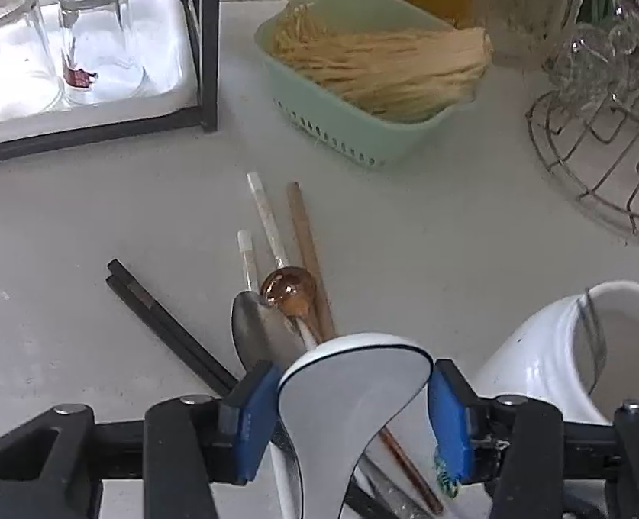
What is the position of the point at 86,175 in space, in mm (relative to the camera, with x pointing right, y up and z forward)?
(-149, 52, 343)

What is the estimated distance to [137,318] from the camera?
0.296 m

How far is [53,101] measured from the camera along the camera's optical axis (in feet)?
1.167

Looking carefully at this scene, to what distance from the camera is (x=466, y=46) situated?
1.071 ft

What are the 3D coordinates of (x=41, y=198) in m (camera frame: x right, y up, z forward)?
(-0.175, 0.037, 0.329)

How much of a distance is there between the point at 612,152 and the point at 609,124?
36mm

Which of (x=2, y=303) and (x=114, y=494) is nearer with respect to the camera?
(x=114, y=494)

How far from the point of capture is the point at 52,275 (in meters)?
0.302

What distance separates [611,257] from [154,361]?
0.304 metres

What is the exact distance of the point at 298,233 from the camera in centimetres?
33.7

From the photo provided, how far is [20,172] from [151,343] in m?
0.155

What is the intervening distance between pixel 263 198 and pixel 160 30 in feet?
0.600

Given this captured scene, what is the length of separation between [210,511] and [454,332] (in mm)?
263

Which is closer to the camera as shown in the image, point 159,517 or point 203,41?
point 159,517

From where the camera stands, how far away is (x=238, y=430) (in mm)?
105

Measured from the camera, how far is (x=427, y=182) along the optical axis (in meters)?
0.378

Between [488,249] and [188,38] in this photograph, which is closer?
[488,249]

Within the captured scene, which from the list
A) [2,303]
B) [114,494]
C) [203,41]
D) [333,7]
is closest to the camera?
[114,494]

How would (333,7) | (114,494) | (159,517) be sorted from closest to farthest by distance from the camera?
(159,517) → (114,494) → (333,7)

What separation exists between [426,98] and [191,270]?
6.82 inches

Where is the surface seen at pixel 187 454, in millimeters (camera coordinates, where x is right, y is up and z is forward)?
(-21, -30, 84)

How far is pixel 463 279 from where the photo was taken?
0.337 meters

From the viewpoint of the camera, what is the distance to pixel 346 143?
0.357 m
